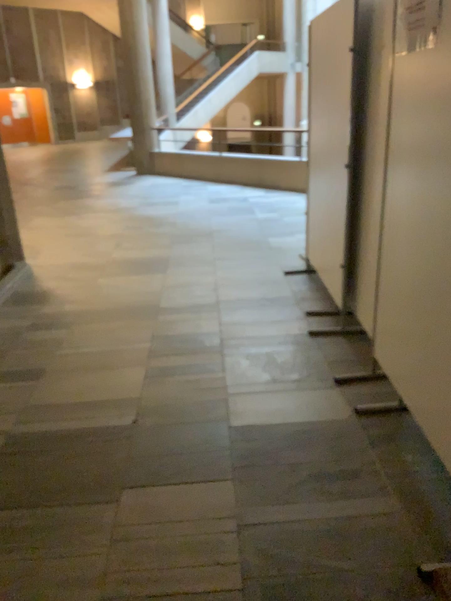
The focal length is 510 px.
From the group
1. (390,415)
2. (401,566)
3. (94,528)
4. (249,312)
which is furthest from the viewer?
(249,312)

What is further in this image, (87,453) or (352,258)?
(352,258)

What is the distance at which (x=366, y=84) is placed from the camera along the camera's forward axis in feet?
8.74

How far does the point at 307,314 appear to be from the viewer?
3564mm

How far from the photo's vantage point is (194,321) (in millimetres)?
3551

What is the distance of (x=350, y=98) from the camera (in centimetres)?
281

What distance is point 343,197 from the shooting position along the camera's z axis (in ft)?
9.90

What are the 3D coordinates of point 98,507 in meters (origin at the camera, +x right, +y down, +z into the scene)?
(-0.50, 0.81, 1.97)

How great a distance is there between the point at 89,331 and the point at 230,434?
5.06ft

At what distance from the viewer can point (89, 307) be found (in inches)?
153

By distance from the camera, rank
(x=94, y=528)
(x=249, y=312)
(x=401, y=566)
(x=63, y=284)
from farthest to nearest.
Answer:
(x=63, y=284) → (x=249, y=312) → (x=94, y=528) → (x=401, y=566)

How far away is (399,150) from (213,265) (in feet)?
8.85

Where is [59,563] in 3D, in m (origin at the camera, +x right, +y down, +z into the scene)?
(-0.57, 0.91, 1.74)

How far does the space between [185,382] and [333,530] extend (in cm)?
123

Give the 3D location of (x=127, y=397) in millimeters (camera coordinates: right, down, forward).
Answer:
(-530, 522, 2697)

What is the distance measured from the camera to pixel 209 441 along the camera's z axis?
2.31 m

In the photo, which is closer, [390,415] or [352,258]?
[390,415]

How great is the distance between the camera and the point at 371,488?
198 centimetres

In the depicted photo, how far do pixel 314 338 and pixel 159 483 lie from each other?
4.94ft

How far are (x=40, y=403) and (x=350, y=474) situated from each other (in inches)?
63.6

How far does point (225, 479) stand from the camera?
81.6 inches

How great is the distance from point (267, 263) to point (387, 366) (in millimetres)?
2366

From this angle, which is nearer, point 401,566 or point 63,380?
point 401,566
